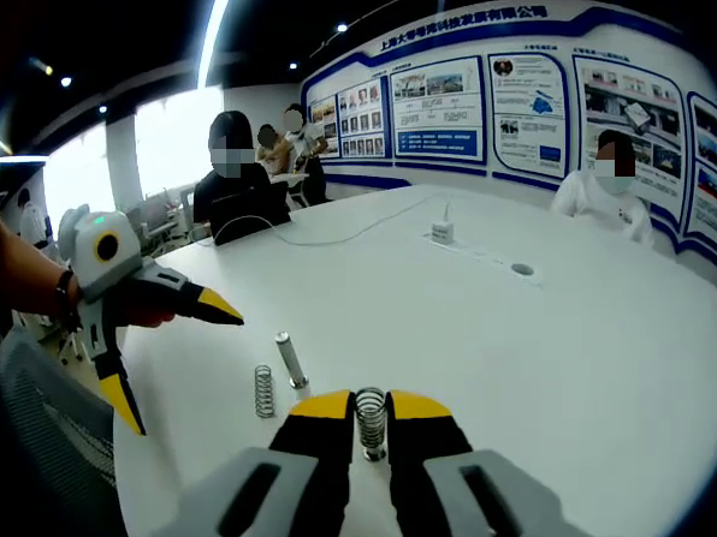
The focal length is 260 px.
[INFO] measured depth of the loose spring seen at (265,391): 0.201 meters
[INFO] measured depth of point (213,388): 0.201 meters
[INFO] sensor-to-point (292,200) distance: 2.307 meters
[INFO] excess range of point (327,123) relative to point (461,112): 1.806 meters
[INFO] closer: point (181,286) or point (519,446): point (519,446)
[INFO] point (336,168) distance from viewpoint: 3.962 meters
